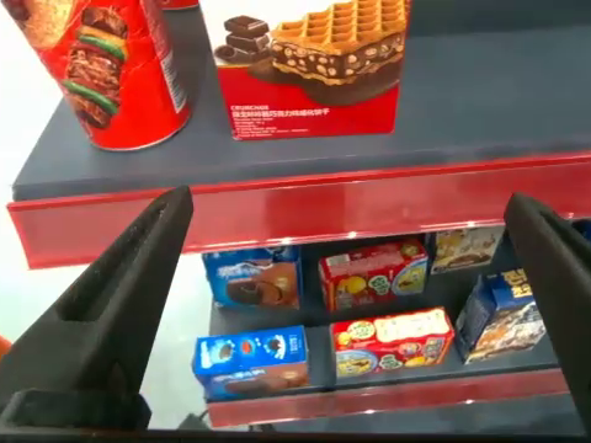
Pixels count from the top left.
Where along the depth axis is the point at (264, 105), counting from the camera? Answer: 0.231 meters
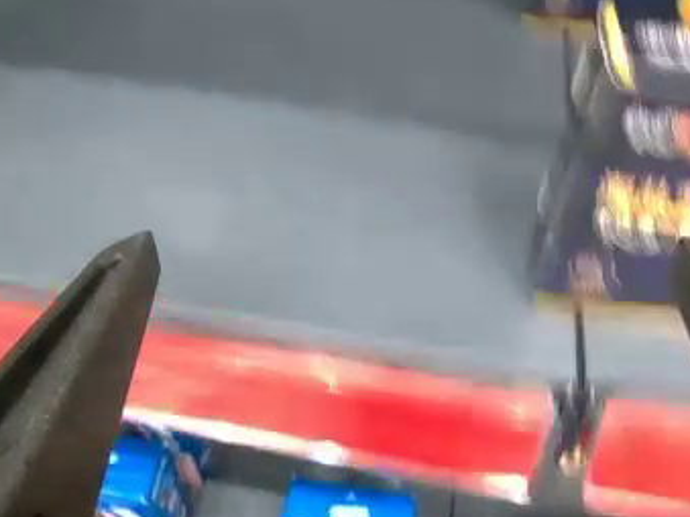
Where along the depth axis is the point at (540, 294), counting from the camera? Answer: 0.270 meters
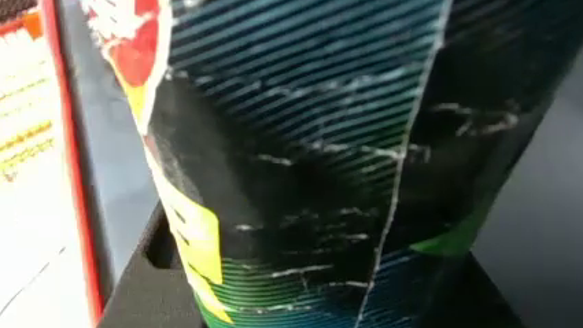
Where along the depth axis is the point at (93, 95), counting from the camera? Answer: 0.328 meters
